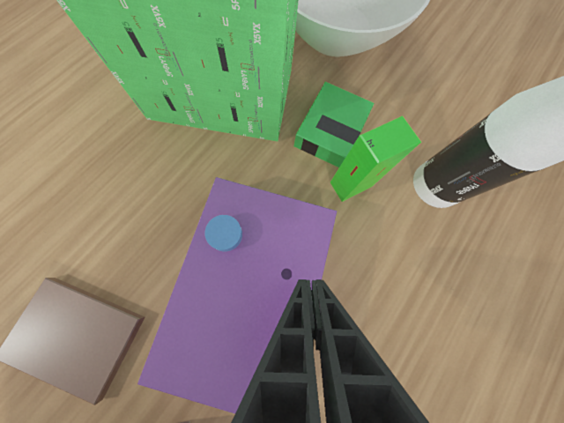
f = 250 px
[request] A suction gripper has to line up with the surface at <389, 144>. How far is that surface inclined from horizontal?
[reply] 0°
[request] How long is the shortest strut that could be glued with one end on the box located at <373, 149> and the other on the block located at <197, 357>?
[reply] 2.2 centimetres
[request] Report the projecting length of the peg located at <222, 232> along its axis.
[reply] 1.0 centimetres
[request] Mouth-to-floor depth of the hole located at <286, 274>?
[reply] 0.6 centimetres
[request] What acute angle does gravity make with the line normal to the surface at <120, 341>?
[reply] 1°
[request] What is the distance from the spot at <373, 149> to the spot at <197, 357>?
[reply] 15.8 centimetres
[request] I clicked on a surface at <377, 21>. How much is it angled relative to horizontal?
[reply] 48°
